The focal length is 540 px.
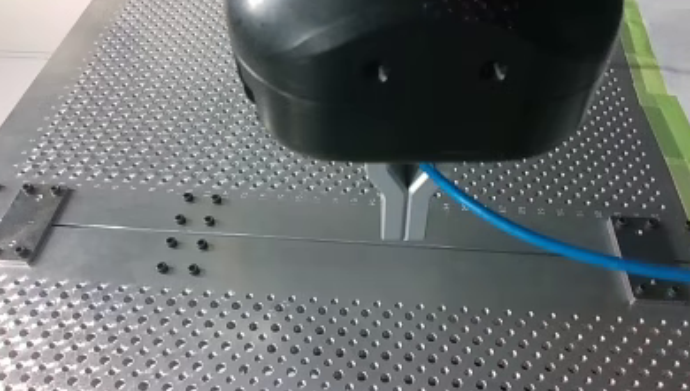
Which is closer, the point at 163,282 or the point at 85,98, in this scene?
the point at 163,282

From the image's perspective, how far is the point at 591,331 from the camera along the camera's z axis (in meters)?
0.474

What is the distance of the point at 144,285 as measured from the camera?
1.682 ft

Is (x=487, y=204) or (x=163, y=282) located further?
(x=487, y=204)

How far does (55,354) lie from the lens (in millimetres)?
468

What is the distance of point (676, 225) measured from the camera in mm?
552

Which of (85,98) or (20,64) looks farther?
(20,64)

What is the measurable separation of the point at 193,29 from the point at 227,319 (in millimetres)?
483

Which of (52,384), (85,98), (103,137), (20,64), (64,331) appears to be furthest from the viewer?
(20,64)

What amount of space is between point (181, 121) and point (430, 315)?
1.268 feet

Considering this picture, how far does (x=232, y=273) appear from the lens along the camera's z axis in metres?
0.520

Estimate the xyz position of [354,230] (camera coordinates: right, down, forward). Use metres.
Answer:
(0.010, 0.037, 0.552)

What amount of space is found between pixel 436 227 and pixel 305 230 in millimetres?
135

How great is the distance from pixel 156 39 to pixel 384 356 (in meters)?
0.565

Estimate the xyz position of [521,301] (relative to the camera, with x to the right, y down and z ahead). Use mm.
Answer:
(164, 99, 496)

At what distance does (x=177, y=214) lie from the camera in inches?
22.40

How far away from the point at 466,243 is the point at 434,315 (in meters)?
0.091

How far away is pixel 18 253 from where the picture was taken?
530mm

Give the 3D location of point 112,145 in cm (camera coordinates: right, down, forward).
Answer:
(-27.0, -5.7, 63.8)

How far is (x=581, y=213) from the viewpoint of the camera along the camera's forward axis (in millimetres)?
565

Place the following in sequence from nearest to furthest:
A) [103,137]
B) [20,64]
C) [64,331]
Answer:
[64,331] < [103,137] < [20,64]

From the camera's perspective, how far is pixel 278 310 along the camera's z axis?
49.8 centimetres

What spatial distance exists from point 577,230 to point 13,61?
0.790 metres
